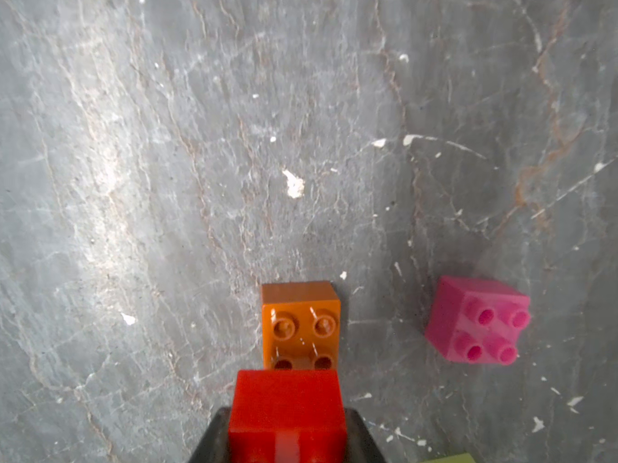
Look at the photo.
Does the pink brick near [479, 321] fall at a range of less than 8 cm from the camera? no
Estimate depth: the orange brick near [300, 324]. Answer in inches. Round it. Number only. 5
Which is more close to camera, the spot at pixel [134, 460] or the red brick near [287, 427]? red brick near [287, 427]
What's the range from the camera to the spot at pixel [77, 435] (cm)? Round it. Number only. 14
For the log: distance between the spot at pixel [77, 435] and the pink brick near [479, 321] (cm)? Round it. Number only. 19
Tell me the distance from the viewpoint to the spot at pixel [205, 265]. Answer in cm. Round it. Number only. 13
